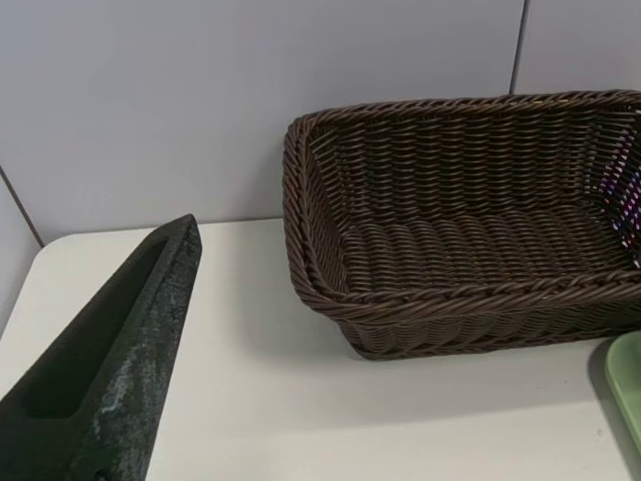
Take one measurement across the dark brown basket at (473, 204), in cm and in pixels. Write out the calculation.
Actual span ≈ 18.8 cm
Opposite edges: (520, 96), (539, 343)
Span in the image = √((539 - 520)² + (343 - 96)²) = 248 px
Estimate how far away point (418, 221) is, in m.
0.50
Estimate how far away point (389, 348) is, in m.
0.40
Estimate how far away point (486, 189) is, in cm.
49.8
